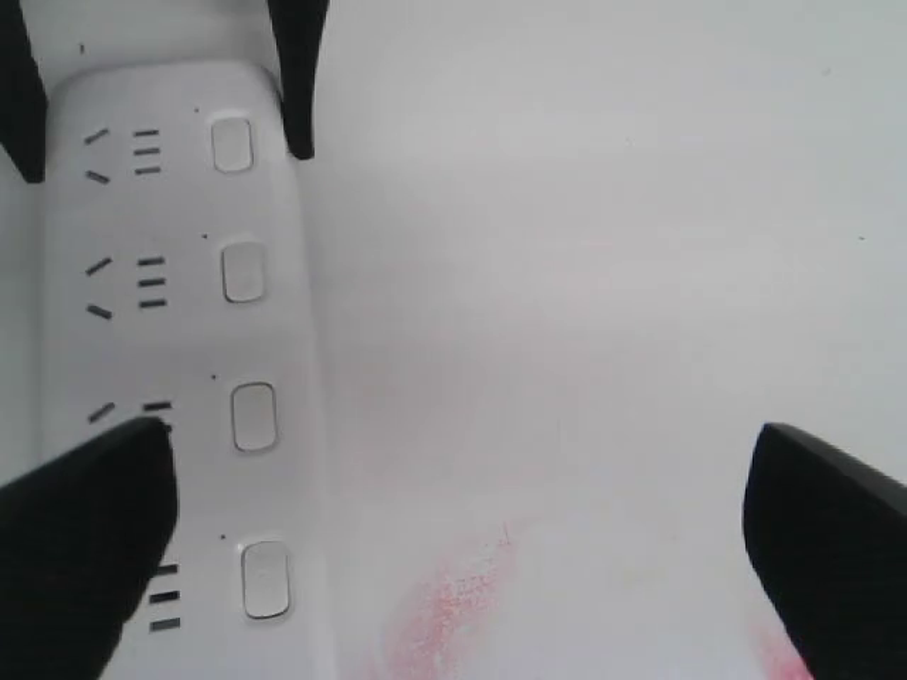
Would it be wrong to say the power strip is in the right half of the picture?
yes
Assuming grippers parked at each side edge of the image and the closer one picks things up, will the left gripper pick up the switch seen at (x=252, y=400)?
yes
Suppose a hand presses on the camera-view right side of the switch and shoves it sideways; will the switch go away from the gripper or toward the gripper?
away from the gripper
